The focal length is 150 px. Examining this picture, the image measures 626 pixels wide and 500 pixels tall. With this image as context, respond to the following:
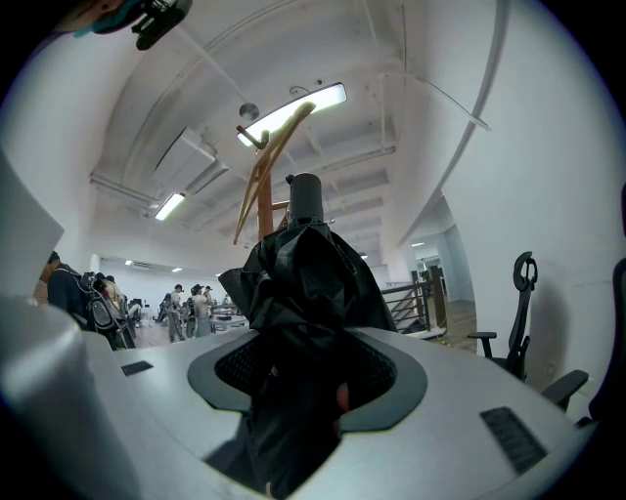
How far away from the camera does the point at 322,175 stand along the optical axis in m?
2.846

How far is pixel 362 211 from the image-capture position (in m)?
4.132

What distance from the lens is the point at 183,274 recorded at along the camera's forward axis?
11.494 feet

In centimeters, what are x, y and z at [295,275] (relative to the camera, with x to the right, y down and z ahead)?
(-0.9, 1.7, 9.1)

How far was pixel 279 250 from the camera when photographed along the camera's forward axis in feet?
0.336

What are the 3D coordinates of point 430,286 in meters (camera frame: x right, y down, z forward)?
(2.102, 0.653, 2.133)

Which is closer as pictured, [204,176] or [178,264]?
[204,176]

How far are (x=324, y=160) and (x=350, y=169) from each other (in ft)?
2.525

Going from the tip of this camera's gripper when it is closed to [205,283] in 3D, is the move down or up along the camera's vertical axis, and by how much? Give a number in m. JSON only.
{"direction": "down", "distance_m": 0.994}

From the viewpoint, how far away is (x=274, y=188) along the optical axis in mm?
2822

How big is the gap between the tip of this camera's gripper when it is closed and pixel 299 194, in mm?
102

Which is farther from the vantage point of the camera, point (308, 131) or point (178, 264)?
point (178, 264)

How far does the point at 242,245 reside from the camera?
4.632m

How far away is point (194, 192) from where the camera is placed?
1.839 metres

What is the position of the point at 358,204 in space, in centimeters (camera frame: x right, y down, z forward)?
(136.8, -129.4, 403.8)

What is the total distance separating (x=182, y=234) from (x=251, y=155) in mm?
3158

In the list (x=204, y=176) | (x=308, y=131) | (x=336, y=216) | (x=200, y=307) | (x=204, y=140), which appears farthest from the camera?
(x=336, y=216)

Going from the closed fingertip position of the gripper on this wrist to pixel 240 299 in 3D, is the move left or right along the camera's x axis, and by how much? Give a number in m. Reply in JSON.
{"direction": "left", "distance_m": 0.045}

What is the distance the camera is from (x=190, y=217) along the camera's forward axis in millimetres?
3167

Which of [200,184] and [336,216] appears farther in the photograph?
[336,216]

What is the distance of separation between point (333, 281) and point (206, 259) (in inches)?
187.96

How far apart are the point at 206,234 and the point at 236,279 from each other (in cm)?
493.4

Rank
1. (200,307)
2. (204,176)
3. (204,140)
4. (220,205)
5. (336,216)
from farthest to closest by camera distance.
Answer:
1. (336,216)
2. (220,205)
3. (200,307)
4. (204,176)
5. (204,140)

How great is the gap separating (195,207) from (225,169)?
2.111m

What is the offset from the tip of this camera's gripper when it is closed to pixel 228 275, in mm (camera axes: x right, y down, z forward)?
(-58, -32, 0)

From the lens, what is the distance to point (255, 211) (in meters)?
3.628

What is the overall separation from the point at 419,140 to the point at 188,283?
598.5 cm
